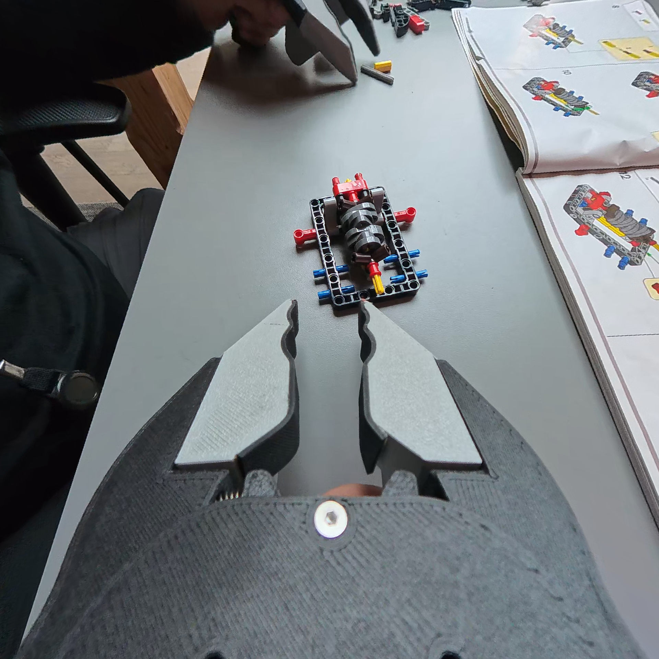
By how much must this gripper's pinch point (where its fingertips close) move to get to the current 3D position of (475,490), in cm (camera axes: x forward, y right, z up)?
(-9.5, 3.1, -4.8)

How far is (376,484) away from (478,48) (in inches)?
15.90

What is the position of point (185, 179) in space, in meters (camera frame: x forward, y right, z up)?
(0.233, -0.121, 0.126)

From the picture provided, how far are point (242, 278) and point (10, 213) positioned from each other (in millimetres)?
193

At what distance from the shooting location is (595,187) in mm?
198

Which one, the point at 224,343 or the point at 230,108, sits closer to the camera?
the point at 224,343

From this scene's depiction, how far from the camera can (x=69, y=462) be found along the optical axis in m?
0.232

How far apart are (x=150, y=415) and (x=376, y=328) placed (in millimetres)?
140

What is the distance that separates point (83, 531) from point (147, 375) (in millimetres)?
135

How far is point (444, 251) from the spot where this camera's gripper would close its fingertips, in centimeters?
9.7

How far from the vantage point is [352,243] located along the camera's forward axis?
0.552 feet

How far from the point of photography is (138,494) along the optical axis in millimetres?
57

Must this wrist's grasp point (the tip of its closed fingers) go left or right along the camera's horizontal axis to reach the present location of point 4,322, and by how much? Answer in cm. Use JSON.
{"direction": "left", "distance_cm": 22.0}

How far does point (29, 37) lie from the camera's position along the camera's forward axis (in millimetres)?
254

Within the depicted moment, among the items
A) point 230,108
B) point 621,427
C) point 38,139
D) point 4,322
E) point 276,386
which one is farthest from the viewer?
point 38,139

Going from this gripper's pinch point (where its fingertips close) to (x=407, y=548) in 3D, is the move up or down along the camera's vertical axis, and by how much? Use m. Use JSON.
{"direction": "down", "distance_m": 0.051}

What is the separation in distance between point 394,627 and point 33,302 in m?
0.292

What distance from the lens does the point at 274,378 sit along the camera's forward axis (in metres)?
0.086

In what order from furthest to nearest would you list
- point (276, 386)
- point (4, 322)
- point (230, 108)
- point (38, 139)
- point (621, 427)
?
1. point (38, 139)
2. point (230, 108)
3. point (4, 322)
4. point (621, 427)
5. point (276, 386)

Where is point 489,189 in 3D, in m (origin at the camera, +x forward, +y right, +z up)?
(0.209, 0.121, 0.106)

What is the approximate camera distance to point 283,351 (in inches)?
3.83

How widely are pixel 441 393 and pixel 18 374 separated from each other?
26.0 cm

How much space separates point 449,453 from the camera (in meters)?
0.065

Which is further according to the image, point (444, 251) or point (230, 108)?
point (230, 108)

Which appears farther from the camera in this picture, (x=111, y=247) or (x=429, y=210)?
(x=111, y=247)

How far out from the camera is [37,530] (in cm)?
22.6

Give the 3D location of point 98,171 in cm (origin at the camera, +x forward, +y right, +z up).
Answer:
(71.3, -59.5, 40.8)
